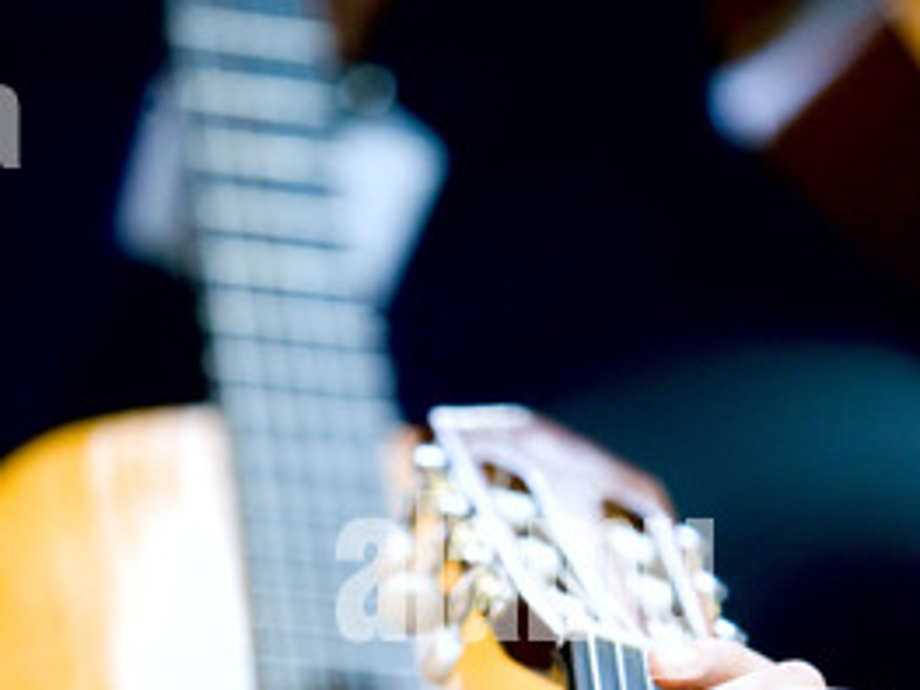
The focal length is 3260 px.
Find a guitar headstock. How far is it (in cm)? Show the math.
Location: (550, 541)
Edge pixels: (418, 471), (736, 632)
Span in the image = sqrt((736 - 418)**2 + (632 - 471)**2) = 356 px
Actual span ~ 10.4 cm
Distance from the camera = focal length * actual span / span in the image = 3260 * 10.4 / 356 = 95.2 cm
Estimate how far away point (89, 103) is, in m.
1.56
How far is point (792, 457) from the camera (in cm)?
141.7
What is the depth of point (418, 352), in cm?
155.9
